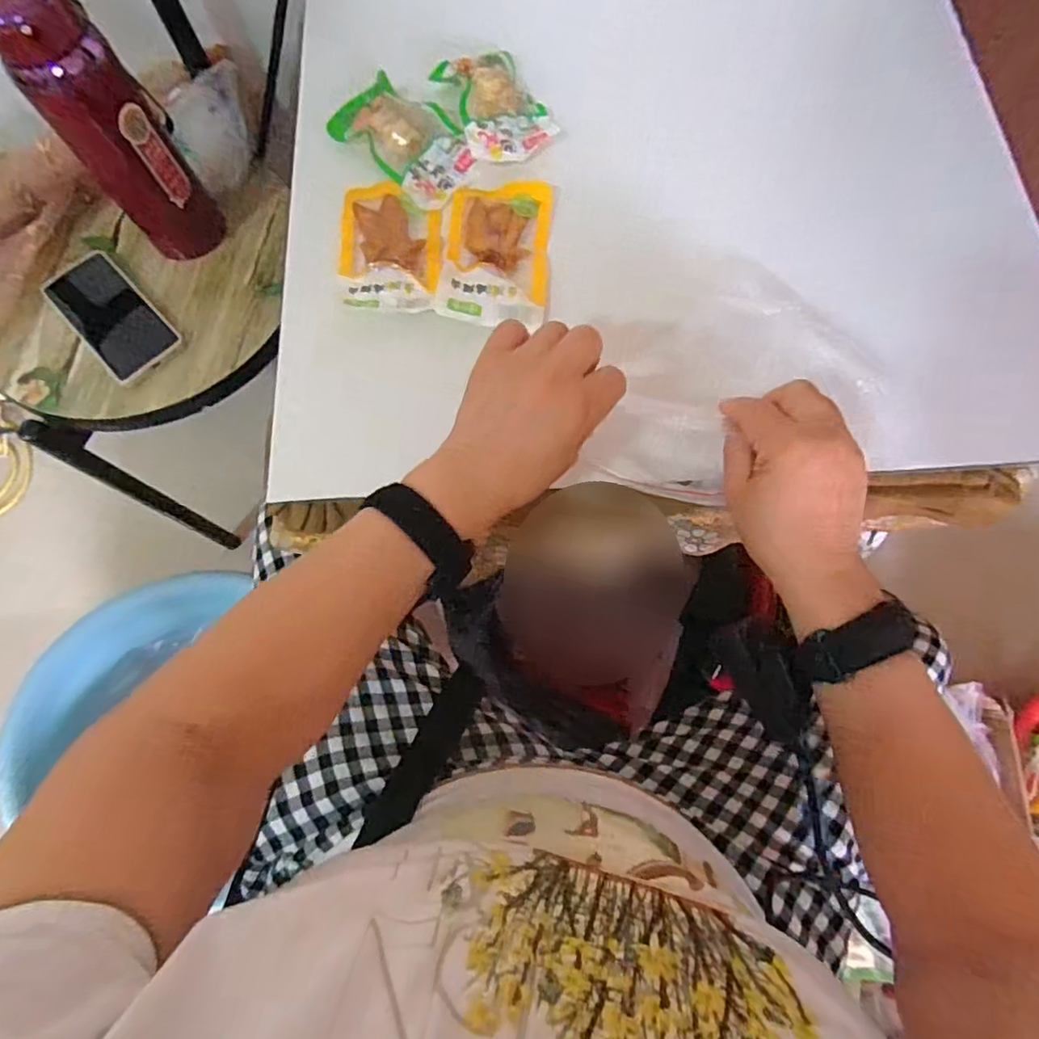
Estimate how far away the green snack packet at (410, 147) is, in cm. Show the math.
Edges: (350, 98), (463, 184)
Real size ~ 11.9 cm
Size in the image = sqrt((463 - 350)**2 + (184 - 98)**2) = 142 px
Focal length ~ 590 px
Distance = focal length * real size / size in the image = 590 * 11.9 / 142 = 49.4 cm
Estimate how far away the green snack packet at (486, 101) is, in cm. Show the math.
Edges: (465, 55), (525, 162)
Real size ~ 10.4 cm
Size in the image = sqrt((525 - 465)**2 + (162 - 55)**2) = 123 px
Distance = focal length * real size / size in the image = 590 * 10.4 / 123 = 49.9 cm
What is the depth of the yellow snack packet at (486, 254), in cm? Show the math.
Edges: (493, 188), (493, 326)
Real size ~ 10.9 cm
Size in the image = 326 - 188 = 138 px
Distance = focal length * real size / size in the image = 590 * 10.9 / 138 = 46.6 cm
